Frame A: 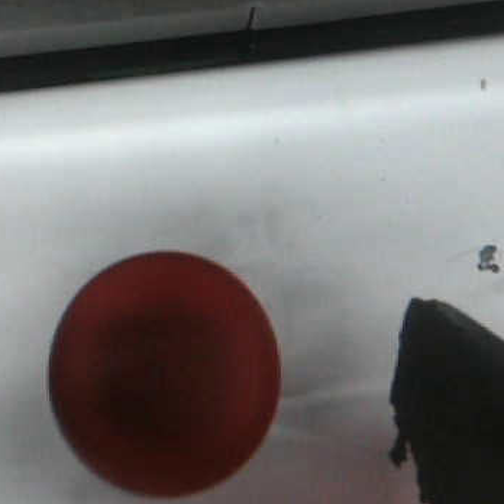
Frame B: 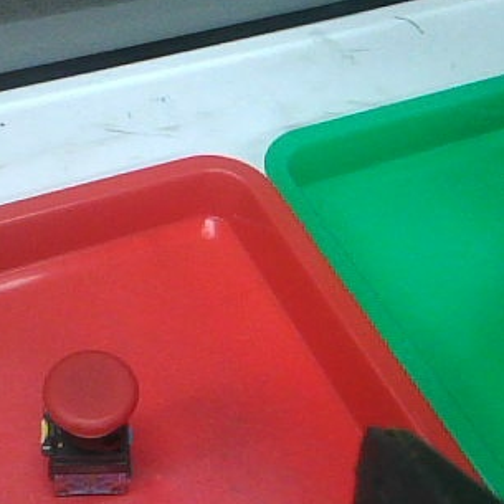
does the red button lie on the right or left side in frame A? left
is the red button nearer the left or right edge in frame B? left
